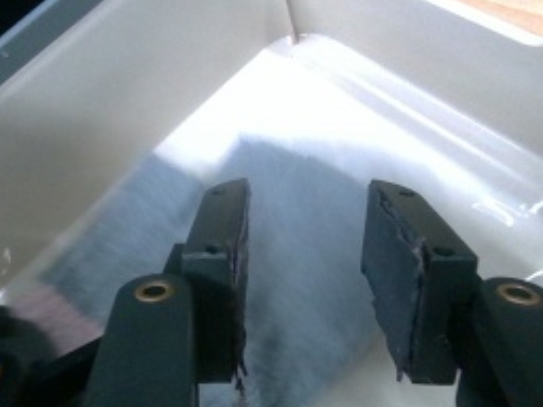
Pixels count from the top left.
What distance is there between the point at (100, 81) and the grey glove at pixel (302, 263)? Approx. 4.5 in.
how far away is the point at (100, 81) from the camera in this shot Approx. 7.6 in.
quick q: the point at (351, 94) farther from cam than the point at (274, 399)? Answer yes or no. Yes.
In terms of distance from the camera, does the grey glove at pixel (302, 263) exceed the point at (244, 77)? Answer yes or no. No.
